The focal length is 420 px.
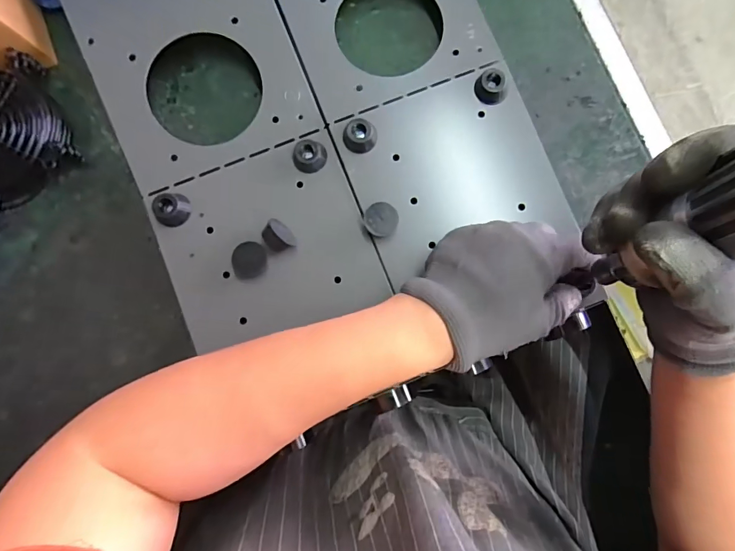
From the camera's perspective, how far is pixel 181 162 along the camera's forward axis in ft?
1.115

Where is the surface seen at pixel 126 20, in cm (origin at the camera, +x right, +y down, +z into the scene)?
(-18.0, -19.4, 34.1)

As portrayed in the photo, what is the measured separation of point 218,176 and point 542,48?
0.286 m

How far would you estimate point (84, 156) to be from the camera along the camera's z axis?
362 mm

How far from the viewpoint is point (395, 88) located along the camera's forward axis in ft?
1.071

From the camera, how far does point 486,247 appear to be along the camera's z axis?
25.2 cm

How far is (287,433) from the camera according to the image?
0.252 metres

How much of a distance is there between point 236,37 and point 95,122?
13.7 cm

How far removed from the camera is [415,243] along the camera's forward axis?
31.5cm

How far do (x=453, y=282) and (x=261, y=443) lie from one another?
0.473ft

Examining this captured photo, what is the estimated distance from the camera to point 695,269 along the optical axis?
5.84 inches

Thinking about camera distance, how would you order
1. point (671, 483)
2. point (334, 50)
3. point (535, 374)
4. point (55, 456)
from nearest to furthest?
1. point (55, 456)
2. point (671, 483)
3. point (334, 50)
4. point (535, 374)

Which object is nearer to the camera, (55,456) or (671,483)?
(55,456)

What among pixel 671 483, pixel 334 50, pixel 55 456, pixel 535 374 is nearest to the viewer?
pixel 55 456

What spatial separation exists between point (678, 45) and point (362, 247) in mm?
323

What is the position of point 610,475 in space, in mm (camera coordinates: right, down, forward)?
(287, 236, 459)

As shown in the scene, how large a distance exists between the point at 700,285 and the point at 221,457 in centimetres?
24.1

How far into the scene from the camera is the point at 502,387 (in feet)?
1.452

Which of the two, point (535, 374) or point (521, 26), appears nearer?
point (521, 26)

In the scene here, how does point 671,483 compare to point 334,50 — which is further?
point 334,50

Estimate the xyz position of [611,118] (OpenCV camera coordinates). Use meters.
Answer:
(0.202, -0.129, 0.322)

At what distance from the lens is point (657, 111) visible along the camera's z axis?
0.323 m

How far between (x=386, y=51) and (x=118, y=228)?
0.862 ft
